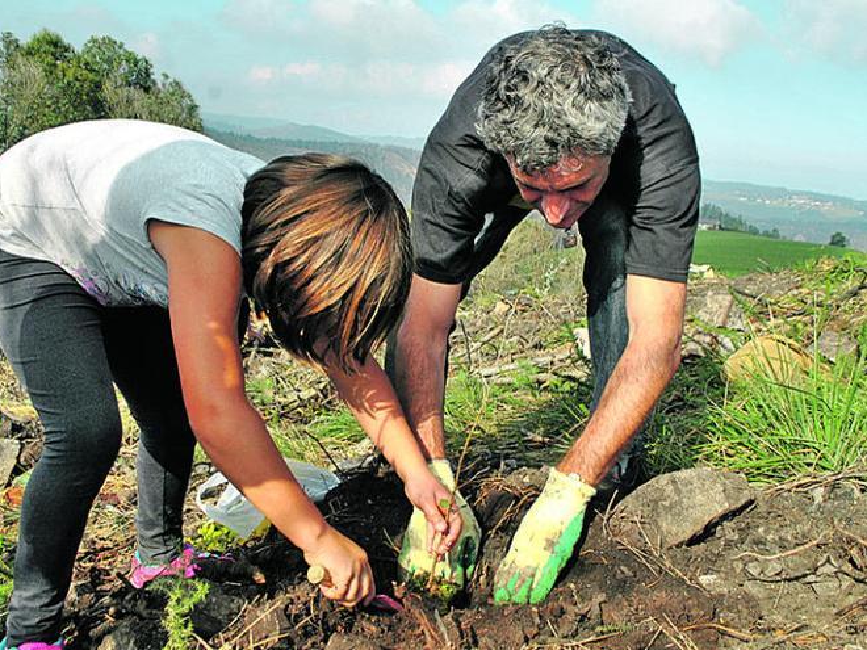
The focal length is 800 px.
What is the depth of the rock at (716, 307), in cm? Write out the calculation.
Edges: (694, 316), (744, 316)
Physical size ≈ 26.5 cm
Size in the image = 744 - 694 = 50 px
Distance from the camera = focal length × physical size / size in the image = 800 × 26.5 / 50 = 424.0 cm
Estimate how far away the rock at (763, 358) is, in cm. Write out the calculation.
Edges: (724, 361), (814, 362)
Physical size ≈ 36.7 cm
Size in the image = √((814 - 724)² + (362 - 361)²) = 90 px
Distance from the camera = focal length × physical size / size in the image = 800 × 36.7 / 90 = 326.2 cm
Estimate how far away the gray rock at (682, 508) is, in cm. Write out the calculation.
Edges: (631, 542), (738, 474)
Physical size ≈ 35.7 cm
Size in the image = √((738 - 631)² + (542 - 474)²) = 127 px
Distance from the camera = focal length × physical size / size in the image = 800 × 35.7 / 127 = 224.9 cm
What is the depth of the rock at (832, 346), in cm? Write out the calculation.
Edges: (807, 349), (858, 349)
Physical size ≈ 22.9 cm
Size in the image = 858 - 807 = 51 px
Distance from the camera = focal length × physical size / size in the image = 800 × 22.9 / 51 = 359.2 cm
